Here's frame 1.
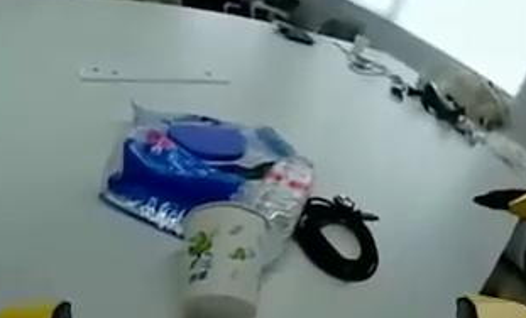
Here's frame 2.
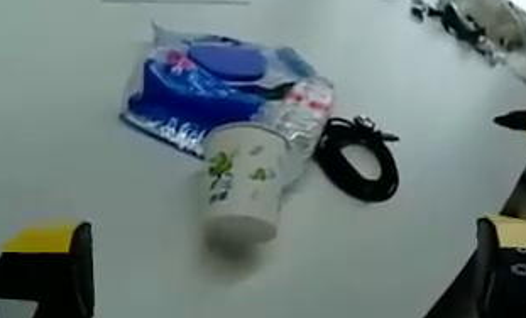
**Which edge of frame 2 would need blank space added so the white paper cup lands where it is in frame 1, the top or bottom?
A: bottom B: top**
B: top

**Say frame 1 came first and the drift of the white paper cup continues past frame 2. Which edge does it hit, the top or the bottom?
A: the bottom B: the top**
B: the top

